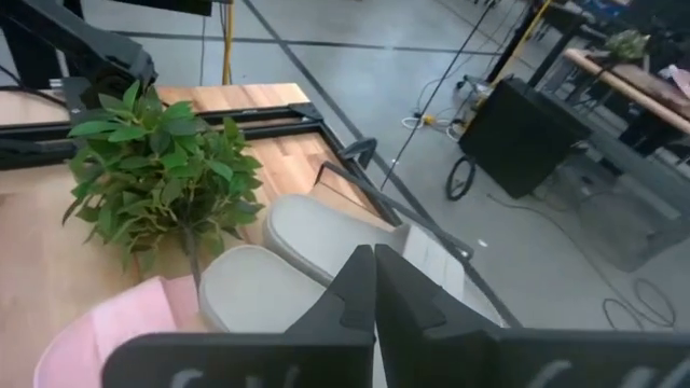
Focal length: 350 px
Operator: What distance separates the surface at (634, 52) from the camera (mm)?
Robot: Roughly 1949 millimeters.
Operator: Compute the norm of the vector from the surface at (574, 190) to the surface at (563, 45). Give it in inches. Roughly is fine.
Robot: Roughly 41 inches.
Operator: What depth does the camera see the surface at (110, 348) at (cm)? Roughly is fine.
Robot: Roughly 34 centimeters.
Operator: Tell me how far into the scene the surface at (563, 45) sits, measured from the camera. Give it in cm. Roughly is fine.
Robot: Roughly 233 centimeters.
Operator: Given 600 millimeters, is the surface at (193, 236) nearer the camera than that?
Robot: Yes.
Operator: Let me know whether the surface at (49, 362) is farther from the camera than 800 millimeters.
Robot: No.
